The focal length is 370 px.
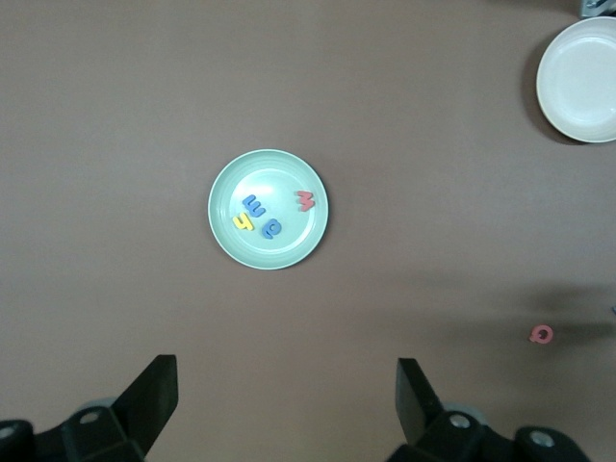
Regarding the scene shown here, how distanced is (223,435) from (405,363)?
637mm

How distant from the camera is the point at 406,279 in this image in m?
0.647

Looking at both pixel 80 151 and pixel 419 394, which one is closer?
pixel 419 394

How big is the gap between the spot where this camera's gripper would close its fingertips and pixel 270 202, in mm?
487

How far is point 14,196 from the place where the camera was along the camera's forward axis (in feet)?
2.116

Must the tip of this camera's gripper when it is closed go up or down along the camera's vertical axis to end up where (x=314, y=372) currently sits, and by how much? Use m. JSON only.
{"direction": "down", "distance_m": 0.181}

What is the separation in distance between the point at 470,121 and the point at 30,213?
0.777 meters

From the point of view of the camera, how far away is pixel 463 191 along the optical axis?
0.638 meters

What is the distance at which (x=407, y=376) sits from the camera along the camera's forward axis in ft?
0.431

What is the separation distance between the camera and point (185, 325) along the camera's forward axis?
65.5 cm

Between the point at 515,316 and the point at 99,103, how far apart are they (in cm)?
81.0

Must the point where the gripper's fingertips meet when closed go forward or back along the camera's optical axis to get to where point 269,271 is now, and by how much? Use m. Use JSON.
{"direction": "forward", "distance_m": 0.484}

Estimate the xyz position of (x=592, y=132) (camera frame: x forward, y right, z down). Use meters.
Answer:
(0.617, 0.470, -0.172)

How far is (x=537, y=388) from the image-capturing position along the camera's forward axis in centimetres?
65.8

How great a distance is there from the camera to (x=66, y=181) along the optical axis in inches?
25.31

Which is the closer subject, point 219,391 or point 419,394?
point 419,394

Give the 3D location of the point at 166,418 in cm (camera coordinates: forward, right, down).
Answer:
(14.2, -5.6, 7.0)

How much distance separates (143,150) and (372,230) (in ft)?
1.369

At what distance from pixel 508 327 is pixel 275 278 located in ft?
1.371

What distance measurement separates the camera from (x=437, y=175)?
63.7cm

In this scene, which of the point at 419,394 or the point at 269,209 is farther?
the point at 269,209

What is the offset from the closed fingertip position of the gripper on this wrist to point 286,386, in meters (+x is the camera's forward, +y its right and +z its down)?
(0.495, -0.033, 0.206)

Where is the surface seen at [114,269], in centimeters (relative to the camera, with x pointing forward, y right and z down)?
(65.1, -34.6, 6.1)

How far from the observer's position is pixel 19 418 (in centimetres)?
66.7

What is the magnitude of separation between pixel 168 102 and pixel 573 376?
854 millimetres
